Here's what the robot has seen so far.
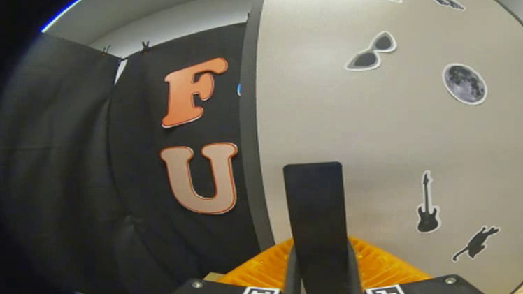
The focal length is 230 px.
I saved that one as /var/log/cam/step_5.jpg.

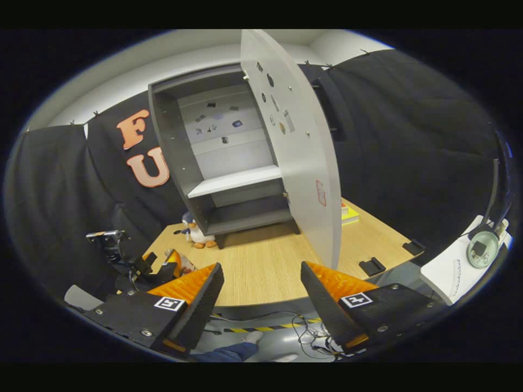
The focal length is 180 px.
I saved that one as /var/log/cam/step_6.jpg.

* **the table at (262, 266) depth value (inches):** 25.0
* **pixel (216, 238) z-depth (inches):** 35.4
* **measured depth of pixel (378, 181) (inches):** 38.9
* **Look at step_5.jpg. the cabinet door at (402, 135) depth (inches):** 5.3
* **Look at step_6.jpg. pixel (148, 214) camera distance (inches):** 42.4
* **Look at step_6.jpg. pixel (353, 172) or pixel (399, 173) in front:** pixel (399, 173)
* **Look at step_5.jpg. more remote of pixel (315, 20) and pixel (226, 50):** pixel (226, 50)
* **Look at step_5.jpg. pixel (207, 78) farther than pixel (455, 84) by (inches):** 27.7
